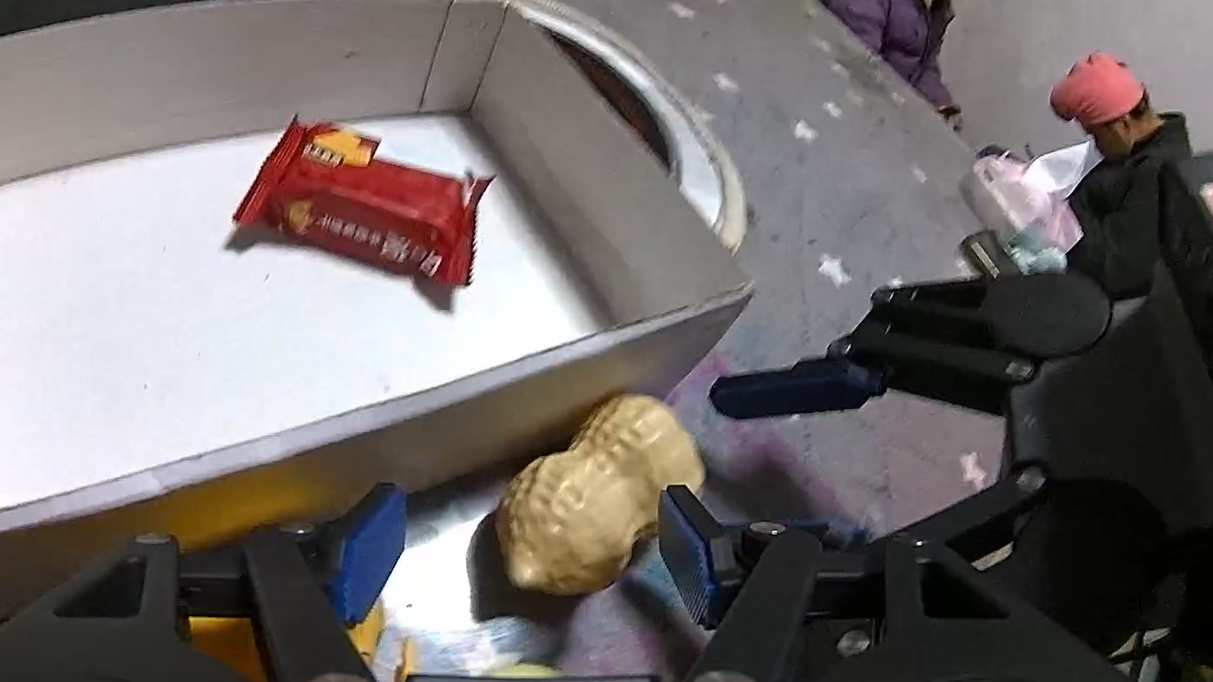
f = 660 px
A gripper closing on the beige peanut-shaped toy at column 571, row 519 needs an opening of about 0.033 meters.
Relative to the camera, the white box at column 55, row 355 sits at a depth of 0.174 meters.
